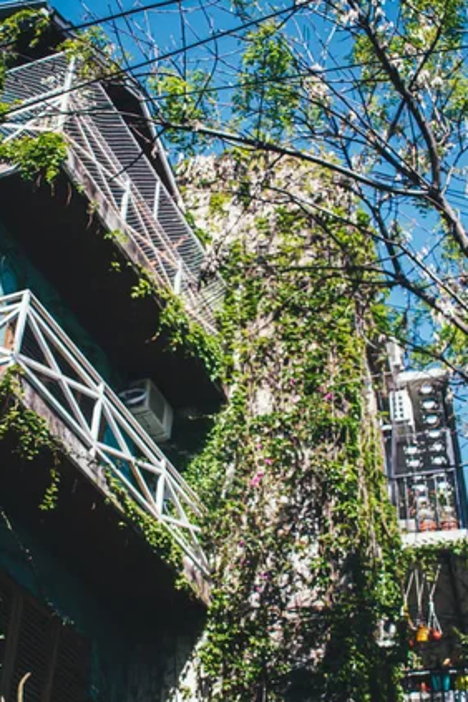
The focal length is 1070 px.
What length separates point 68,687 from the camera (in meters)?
9.46

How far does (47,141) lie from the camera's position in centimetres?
1078

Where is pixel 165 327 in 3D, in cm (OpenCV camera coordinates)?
(-79, -27, 1228)

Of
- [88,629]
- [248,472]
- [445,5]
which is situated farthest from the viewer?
[248,472]

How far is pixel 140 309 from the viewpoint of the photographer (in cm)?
1214

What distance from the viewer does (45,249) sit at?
11.5 meters

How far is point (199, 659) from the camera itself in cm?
1060

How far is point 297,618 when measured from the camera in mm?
10715

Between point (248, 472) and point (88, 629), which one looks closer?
point (88, 629)

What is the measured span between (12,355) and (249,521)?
4.16 meters

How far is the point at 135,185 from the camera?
1382 centimetres

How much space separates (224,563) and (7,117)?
17.1 ft

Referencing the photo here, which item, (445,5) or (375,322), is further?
(375,322)

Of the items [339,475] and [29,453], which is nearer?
[29,453]

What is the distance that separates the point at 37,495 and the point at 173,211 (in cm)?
604

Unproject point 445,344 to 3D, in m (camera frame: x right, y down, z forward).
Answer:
(1.68, -0.05, 8.55)

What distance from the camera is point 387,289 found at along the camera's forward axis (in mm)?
8993

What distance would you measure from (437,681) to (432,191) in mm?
6416

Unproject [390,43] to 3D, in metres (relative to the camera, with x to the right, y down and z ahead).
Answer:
(1.18, -2.31, 8.18)

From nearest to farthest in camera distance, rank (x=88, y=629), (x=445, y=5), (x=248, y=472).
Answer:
(x=445, y=5) → (x=88, y=629) → (x=248, y=472)

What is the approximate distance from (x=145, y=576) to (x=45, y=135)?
4.53 m

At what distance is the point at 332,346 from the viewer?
516 inches

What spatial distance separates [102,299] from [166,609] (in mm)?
3520
